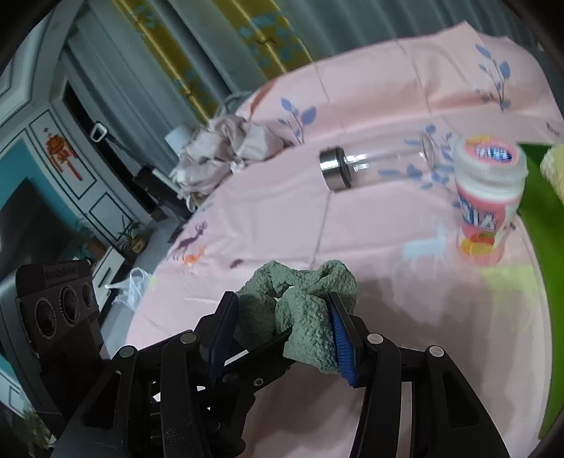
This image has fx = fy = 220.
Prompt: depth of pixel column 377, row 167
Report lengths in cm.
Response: 27.1 cm

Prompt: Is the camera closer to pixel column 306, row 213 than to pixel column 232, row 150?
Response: Yes

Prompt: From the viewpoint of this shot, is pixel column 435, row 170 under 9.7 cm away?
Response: No

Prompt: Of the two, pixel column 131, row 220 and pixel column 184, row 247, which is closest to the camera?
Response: Pixel column 184, row 247

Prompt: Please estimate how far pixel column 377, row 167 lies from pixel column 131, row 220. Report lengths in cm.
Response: 246.6 cm

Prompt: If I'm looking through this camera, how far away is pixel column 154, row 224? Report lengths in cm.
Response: 220.1 cm

